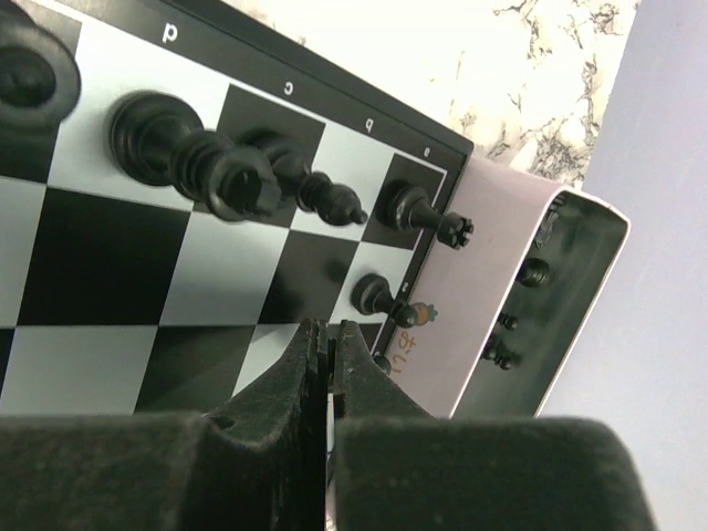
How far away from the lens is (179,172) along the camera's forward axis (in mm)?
84

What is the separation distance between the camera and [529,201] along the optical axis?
0.577 feet

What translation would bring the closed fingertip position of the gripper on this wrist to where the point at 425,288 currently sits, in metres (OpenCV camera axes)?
(0.036, -0.010, 0.053)

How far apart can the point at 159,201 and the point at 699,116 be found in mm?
321

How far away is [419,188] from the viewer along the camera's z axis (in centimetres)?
16.7

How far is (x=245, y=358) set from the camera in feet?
0.493

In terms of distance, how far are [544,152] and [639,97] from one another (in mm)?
107

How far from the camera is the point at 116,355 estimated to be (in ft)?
0.392

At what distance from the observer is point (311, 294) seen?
0.159 meters

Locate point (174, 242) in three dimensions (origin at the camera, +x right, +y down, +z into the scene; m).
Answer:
(-0.044, -0.006, 0.118)

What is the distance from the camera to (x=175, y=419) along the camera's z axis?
34mm

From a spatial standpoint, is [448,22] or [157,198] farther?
[448,22]

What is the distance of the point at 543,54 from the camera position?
0.730ft

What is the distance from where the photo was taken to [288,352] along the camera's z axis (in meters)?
0.114

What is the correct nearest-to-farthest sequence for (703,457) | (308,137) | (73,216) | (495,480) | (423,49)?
(495,480), (73,216), (308,137), (423,49), (703,457)

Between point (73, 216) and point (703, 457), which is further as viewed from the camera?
point (703, 457)

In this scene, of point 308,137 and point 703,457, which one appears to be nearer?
point 308,137

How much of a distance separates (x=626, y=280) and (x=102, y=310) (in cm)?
35.6

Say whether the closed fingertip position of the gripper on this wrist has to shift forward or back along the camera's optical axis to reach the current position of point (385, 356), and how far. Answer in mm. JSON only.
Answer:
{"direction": "forward", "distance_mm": 60}

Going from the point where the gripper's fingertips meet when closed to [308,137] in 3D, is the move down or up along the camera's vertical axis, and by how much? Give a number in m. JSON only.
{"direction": "up", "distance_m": 0.055}

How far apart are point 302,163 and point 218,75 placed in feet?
0.089

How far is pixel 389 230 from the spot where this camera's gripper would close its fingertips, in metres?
0.044

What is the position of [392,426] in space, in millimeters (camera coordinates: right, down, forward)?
(3, 11, 34)

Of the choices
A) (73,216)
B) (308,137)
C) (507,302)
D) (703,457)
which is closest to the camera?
(73,216)

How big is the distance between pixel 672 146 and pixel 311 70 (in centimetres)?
28.3

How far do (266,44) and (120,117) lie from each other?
3.9 centimetres

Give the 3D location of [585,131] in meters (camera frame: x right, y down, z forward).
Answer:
(0.138, -0.080, 0.285)
